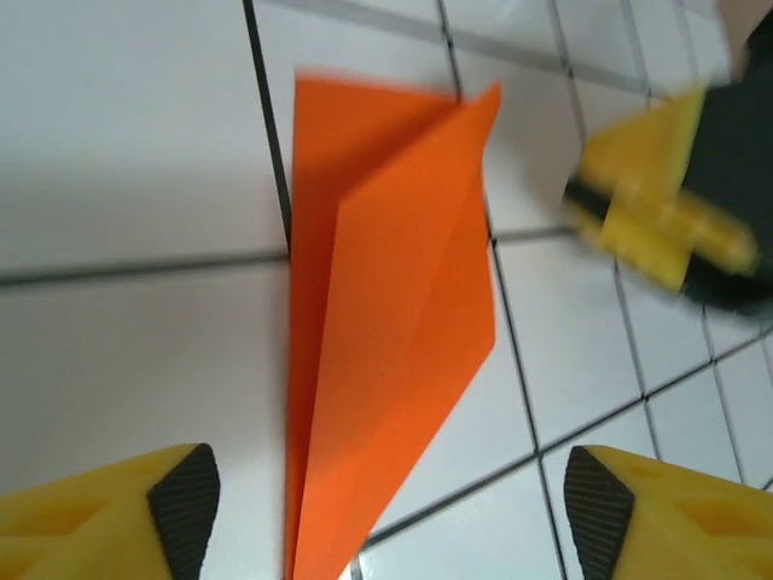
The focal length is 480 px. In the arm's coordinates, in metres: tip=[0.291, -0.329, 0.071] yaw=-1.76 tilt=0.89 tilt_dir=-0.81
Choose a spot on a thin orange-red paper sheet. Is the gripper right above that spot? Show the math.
Thin orange-red paper sheet: pixel (393, 308)
Where the gripper would land: (262, 442)
Error right in the image ≈ 0.038 m
Error up in the image ≈ 0.043 m
Image right, in the arm's axes = (cos(yaw), sin(yaw)) = (cos(-1.76), sin(-1.76)) = (-0.188, -0.982)
Image up, in the arm's axes = (-sin(yaw), cos(yaw)) = (0.982, -0.188)
Move = error right · image right + error up · image up = 0.038 · (-0.188, -0.982) + 0.043 · (0.982, -0.188) = (0.035, -0.045) m
Target = tip + move = (0.291, -0.329) + (0.035, -0.045) = (0.326, -0.374) m
Length of the move = √(0.035² + (-0.045)²) = 0.057 m
Lined up (within 0.02 m)? 0.057 ≥ 0.02, so no
